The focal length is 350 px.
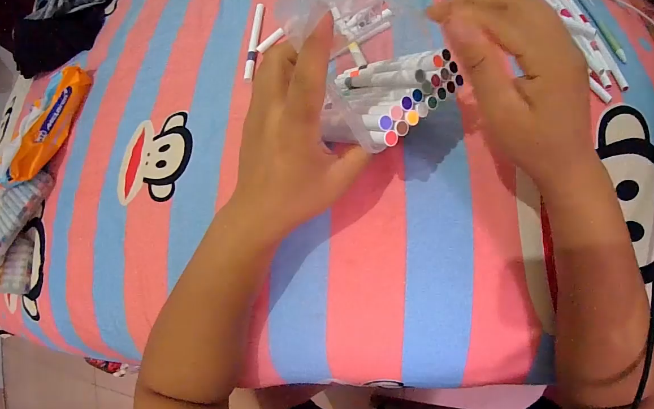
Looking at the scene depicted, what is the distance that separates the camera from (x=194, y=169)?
13.56 inches

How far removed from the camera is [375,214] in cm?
27.8

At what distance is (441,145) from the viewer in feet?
0.907

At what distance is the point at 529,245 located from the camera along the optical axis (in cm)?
23.9

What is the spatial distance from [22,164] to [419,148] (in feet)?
1.696

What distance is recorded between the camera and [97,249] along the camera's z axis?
13.42 inches

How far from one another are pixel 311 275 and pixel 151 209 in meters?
0.191

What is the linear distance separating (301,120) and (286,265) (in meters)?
0.141

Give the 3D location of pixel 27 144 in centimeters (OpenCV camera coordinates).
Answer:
(-43.0, -10.6, 36.2)

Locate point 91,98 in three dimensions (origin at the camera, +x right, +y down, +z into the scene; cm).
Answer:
(-36.4, -17.9, 43.9)

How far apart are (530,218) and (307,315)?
0.657 feet

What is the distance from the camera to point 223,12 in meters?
0.416

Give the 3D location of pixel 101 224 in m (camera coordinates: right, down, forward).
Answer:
(-0.265, 0.016, 0.348)

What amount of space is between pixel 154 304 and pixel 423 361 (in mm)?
271

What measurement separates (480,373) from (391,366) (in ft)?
0.255

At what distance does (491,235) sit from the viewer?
24.8 cm

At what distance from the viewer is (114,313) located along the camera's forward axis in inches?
12.92

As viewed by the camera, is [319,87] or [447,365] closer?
[319,87]

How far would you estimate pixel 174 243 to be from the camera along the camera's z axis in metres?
0.327
